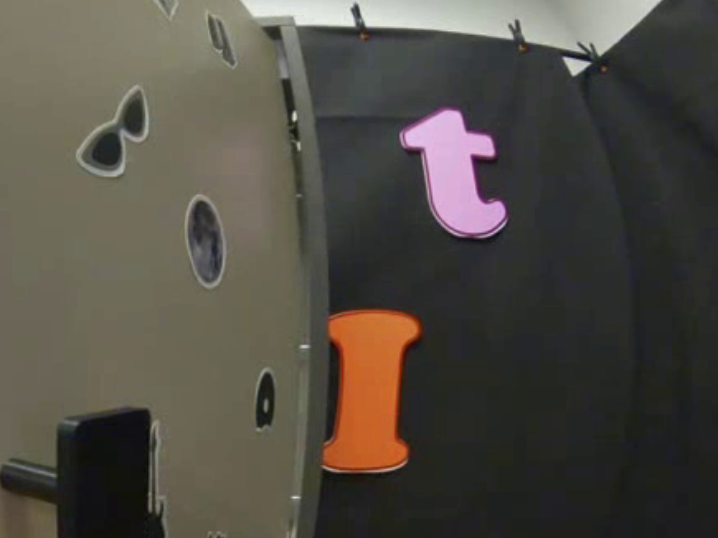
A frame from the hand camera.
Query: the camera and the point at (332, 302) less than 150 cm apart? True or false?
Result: true
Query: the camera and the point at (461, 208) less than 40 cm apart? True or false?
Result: false
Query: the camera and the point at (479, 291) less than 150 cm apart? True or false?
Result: true
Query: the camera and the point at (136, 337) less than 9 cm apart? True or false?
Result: false
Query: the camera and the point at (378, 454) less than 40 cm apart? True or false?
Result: false
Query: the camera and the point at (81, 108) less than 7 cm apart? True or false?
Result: false
